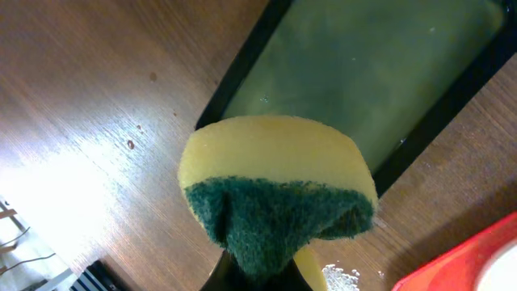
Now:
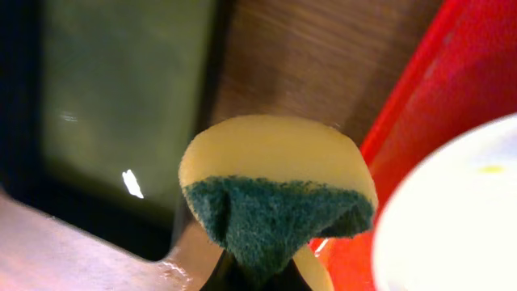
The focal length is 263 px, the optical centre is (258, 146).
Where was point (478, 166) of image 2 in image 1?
out of view
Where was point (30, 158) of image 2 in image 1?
[213, 119]
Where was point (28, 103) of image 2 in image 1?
[237, 77]
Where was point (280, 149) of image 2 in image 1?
moved
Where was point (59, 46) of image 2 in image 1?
[282, 42]
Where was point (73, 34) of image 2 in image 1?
[301, 39]
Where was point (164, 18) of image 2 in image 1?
[391, 65]
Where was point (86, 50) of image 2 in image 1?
[308, 56]
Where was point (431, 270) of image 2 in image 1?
out of view
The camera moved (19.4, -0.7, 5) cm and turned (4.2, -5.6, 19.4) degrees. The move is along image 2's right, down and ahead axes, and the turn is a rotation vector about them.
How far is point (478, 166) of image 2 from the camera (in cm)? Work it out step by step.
Match in image 1: out of view, so can't triangulate
Depth ≈ 15.6 cm
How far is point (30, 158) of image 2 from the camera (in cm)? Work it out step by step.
Match in image 1: (213, 119)
Lens distortion: small
With the camera's turn undone = (213, 119) rotated by (-4.2, 5.6, -19.4) degrees = (236, 150)
Disparity in x = 236 − 30 = 206 px
Pixels from centre = 236 − 258 = -22 px
Depth = (focal length × move right − pixels from centre × move ahead) / disparity = (263 × 19.4 − (-22) × 5) / 206 = (5102.2 − (-110)) / 206 = 5212.2 / 206 = 25.3 cm
